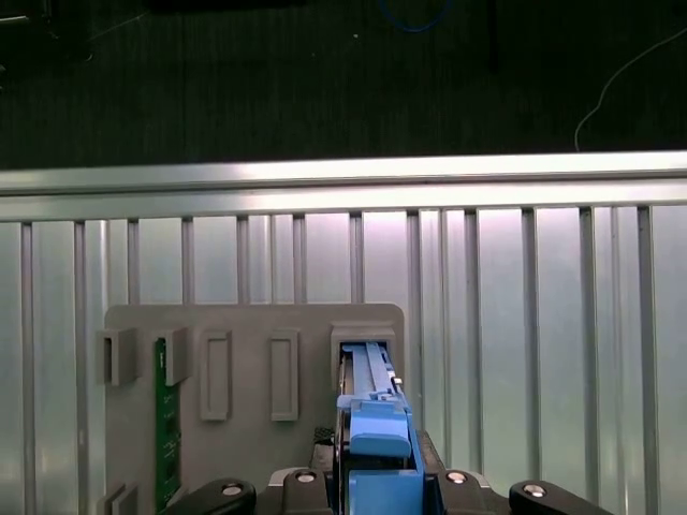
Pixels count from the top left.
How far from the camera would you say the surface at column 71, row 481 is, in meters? 0.299 m
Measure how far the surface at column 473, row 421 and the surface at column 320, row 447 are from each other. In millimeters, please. 195 mm
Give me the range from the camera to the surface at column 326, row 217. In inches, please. 11.6 in
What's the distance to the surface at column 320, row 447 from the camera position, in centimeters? 13.2 cm
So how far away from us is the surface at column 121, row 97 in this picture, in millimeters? 1070 mm
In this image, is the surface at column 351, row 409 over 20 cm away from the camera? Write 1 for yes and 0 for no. 0
